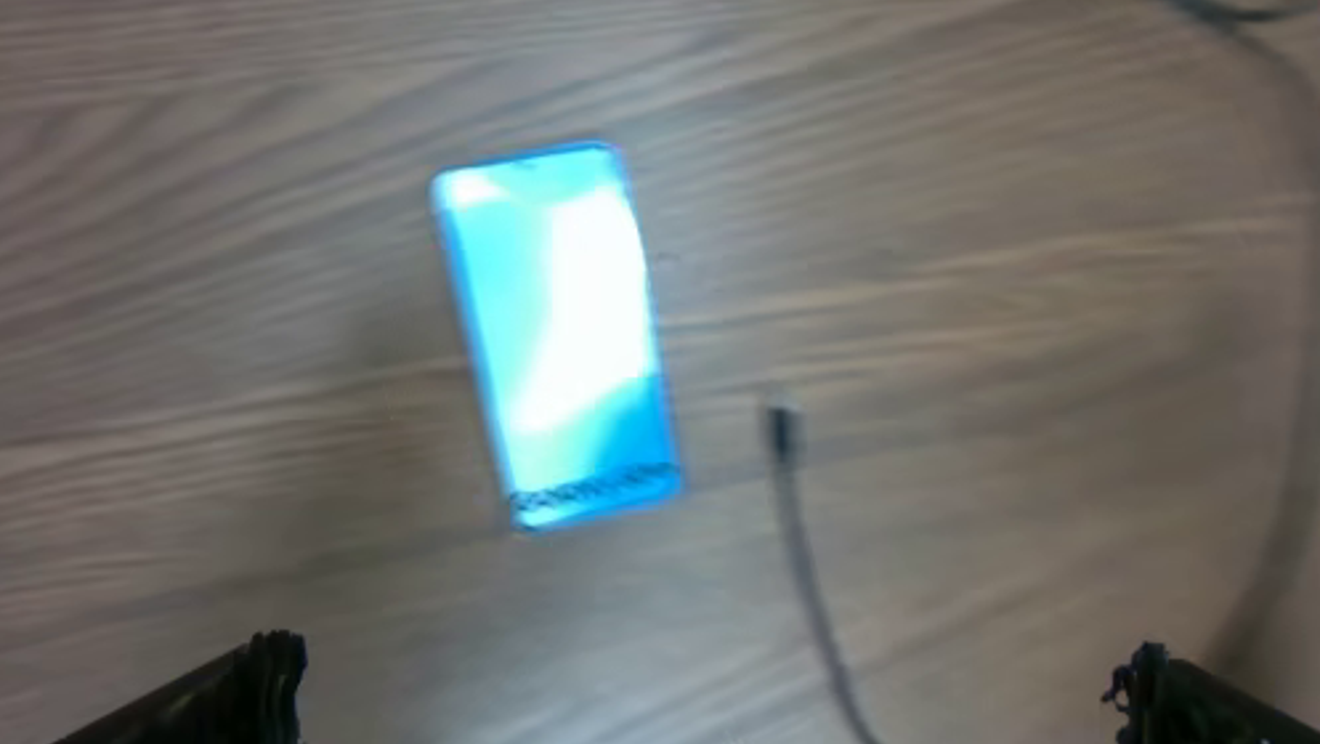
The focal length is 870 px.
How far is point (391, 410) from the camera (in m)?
0.363
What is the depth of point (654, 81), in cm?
37.8
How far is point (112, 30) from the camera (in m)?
0.330
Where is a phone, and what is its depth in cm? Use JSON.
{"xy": [537, 211], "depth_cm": 36.4}
